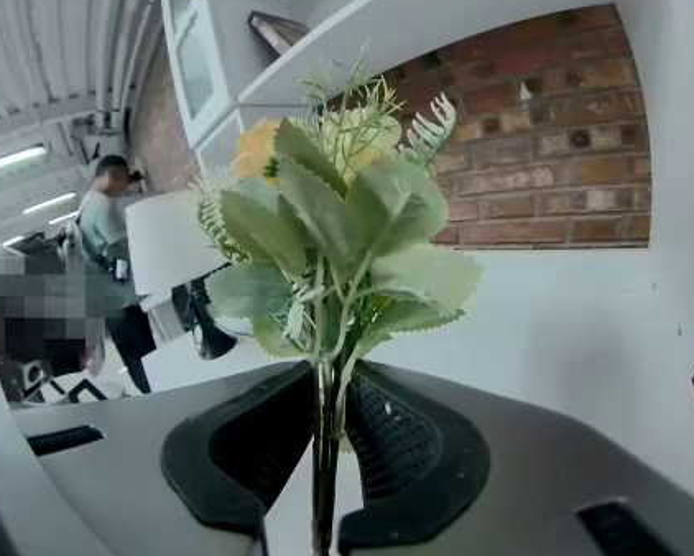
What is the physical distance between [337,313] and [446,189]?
54.9cm

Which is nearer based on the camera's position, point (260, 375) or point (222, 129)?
point (260, 375)

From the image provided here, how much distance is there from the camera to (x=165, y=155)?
5.324 feet

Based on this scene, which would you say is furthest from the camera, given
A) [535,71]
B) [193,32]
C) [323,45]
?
[193,32]

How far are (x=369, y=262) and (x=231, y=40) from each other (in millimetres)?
616

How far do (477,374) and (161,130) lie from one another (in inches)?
95.99

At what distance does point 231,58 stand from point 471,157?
56.3cm

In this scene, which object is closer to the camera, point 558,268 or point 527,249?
point 558,268

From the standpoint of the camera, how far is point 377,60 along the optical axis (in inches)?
14.32

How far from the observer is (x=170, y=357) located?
0.54 m

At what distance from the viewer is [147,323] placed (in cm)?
108.4

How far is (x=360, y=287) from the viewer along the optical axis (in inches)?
3.86

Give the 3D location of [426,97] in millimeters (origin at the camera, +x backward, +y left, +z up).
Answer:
(-459, -187, 395)

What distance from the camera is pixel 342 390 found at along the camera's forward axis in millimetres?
103

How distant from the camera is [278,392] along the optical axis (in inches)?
3.22

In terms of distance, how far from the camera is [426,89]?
44.9 centimetres

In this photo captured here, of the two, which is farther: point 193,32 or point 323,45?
point 193,32

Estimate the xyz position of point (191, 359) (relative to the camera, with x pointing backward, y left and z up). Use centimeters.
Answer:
(-52.6, 36.3, -20.4)

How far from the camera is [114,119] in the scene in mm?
1757

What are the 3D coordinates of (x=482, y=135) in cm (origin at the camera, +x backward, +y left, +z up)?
(-43.7, -29.0, 28.7)

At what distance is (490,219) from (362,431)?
56.0 centimetres

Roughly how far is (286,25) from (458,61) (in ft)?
1.32

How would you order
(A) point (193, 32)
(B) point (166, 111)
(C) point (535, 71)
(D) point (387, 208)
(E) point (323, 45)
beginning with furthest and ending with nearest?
1. (B) point (166, 111)
2. (A) point (193, 32)
3. (C) point (535, 71)
4. (E) point (323, 45)
5. (D) point (387, 208)
